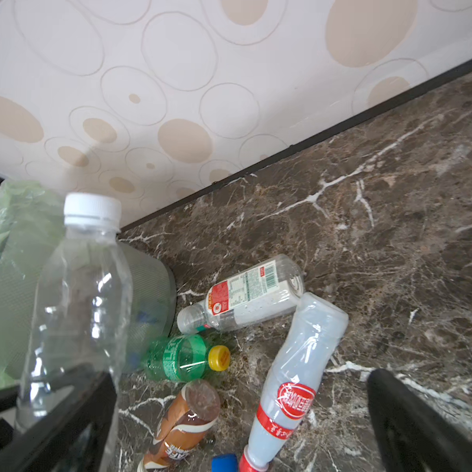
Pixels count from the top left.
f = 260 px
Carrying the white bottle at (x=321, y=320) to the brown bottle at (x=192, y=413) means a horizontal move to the left in the frame.
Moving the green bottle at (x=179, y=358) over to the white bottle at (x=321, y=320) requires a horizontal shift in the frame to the right.
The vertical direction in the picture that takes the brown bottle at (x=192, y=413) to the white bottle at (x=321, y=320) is up.
